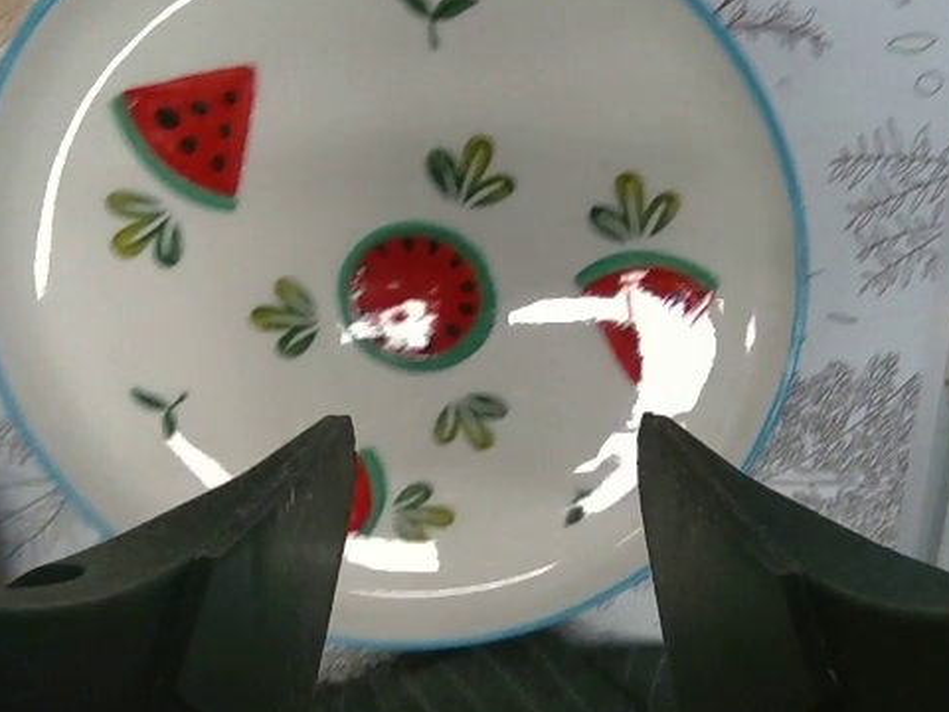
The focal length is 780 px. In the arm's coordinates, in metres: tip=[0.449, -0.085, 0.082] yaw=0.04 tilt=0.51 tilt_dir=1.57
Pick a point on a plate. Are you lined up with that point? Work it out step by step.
Plate: pixel (368, 139)
Where the gripper would land: (494, 317)
Gap right in the image ≈ -0.031 m
Gap up in the image ≈ 0.047 m
Image right, in the arm's axes = (cos(yaw), sin(yaw)) = (cos(0.04), sin(0.04)) = (0.999, 0.040)
Image up, in the arm's axes = (-sin(yaw), cos(yaw)) = (-0.040, 0.999)
Move = gap right * image right + gap up * image up = -0.031 * (0.999, 0.040) + 0.047 * (-0.040, 0.999) = (-0.033, 0.046) m
Target = tip + move = (0.449, -0.085) + (-0.033, 0.046) = (0.416, -0.039) m
Length of the move = sqrt((-0.033)^2 + 0.046^2) = 0.057 m
Lined up (within 0.02 m)? 0.057 >= 0.02, so no
